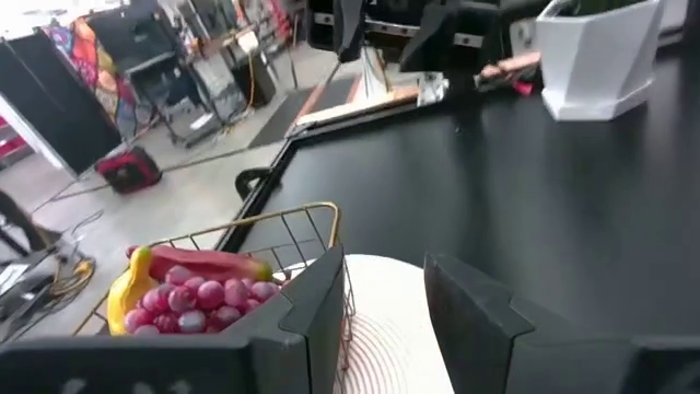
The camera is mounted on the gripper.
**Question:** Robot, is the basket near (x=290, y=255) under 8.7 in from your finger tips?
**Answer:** no

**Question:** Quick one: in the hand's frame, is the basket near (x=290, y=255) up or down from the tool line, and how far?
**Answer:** down: 6.9 in

